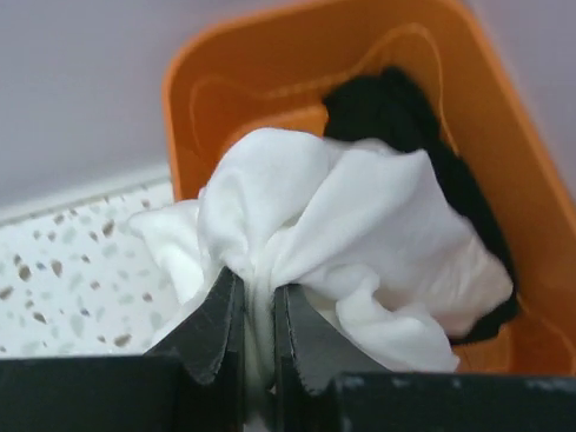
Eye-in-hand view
**Question:** Is the distance from the camera to pixel (x=4, y=17) smaller than the distance from the camera to the orange plastic tub near (x=232, y=65)?
[A] Yes
[B] No
**Answer:** [A] Yes

**Question:** The crumpled white cotton t-shirt near (x=351, y=228) — depth?
[A] 2.4 cm
[B] 13.2 cm
[C] 7.5 cm
[D] 4.2 cm
**Answer:** [B] 13.2 cm

**Question:** So how far away from us is the black t-shirt near (x=385, y=111) in this picture?
[A] 28.4 cm
[B] 84.2 cm
[C] 145.1 cm
[D] 48.9 cm
**Answer:** [D] 48.9 cm

**Question:** Is it the case that pixel (x=146, y=143) lies farther from the camera than pixel (x=266, y=221)?
[A] Yes
[B] No
**Answer:** [A] Yes

**Question:** I'd like to know which is nearer the camera: pixel (x=124, y=299) or pixel (x=194, y=267).
[A] pixel (x=194, y=267)
[B] pixel (x=124, y=299)
**Answer:** [A] pixel (x=194, y=267)

**Question:** Compare the depth of pixel (x=81, y=28) and pixel (x=328, y=218). Which is farther?
[A] pixel (x=328, y=218)
[B] pixel (x=81, y=28)
**Answer:** [B] pixel (x=81, y=28)

**Question:** Roughly how far is the crumpled white cotton t-shirt near (x=351, y=228) from the orange plastic tub near (x=232, y=65) in the actual scene?
[A] 7.8 cm
[B] 3.7 cm
[C] 35.7 cm
[D] 16.7 cm
**Answer:** [C] 35.7 cm

